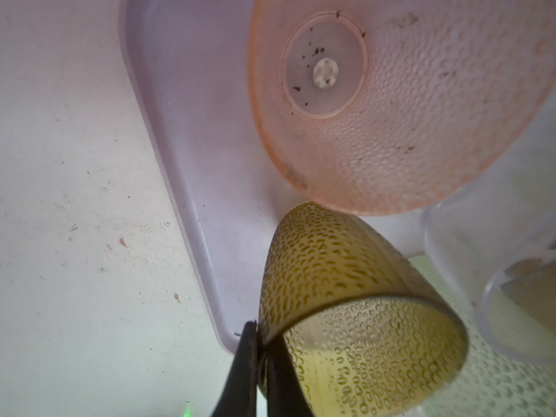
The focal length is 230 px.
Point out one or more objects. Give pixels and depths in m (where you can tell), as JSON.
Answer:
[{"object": "lavender tray", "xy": [177, 173], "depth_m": 0.140}, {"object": "olive-brown dimpled glass", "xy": [328, 275]}, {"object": "pink glass", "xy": [412, 108]}]

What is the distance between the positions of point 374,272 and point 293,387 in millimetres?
39

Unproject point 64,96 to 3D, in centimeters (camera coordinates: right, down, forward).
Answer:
(-11.9, -5.9, 12.0)

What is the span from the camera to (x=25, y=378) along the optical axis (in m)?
0.239

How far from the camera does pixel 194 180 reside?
0.144 metres

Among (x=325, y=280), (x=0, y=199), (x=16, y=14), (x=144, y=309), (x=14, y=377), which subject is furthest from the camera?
(x=14, y=377)

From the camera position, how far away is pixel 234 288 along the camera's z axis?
0.190 m

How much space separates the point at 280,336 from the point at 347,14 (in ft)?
0.438

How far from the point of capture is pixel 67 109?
0.123 m

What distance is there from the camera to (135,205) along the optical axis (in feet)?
0.500

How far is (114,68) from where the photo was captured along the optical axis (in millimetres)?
116

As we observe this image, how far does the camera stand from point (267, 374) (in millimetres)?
70

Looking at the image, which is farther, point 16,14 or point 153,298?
point 153,298

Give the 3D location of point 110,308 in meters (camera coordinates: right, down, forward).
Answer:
(-0.149, 0.082, 0.196)

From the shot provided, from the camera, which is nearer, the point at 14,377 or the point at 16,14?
the point at 16,14

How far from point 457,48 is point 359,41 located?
0.053 m

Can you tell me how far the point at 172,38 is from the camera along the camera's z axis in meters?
0.110

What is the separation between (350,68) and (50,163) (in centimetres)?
18.6
